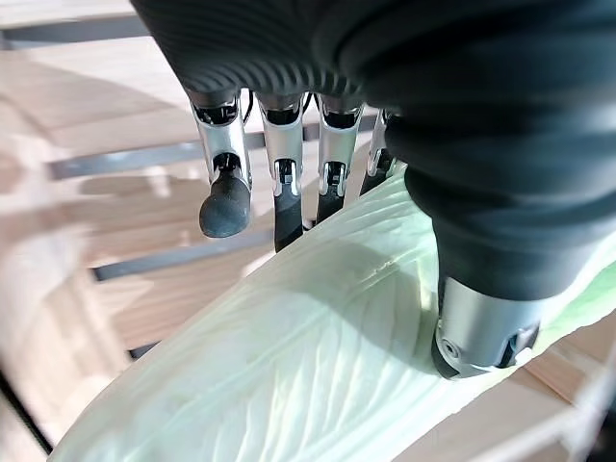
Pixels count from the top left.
Please estimate how far the point at <70, 365> lies from the point at <371, 433>. Use cm. Answer in a sentence.
The point at <371, 433> lies at a distance from the point at <70, 365> of about 23.4 centimeters.

What distance separates the point at <157, 418> from the camera, in cm? Answer in a sentence.
The camera sees the point at <157, 418> at a depth of 11.7 centimeters.

The point at <269, 287> is it farther from camera than the point at <371, 433>? Write 1 for yes and 0 for no.
1

How far does the camera sit from the point at <70, 365>, in cm? Answer in a sentence.
The depth of the point at <70, 365> is 22.4 centimeters.

